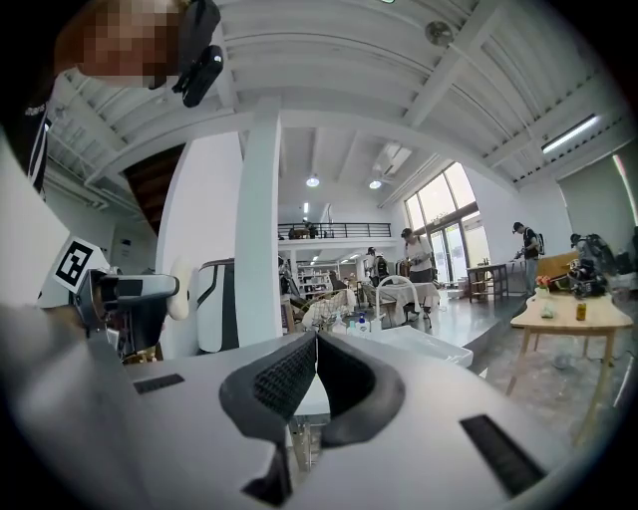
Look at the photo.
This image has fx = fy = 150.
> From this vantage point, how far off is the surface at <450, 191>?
3.9 meters
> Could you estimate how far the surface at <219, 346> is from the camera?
1.0 meters
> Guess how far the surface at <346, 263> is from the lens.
6.8 meters
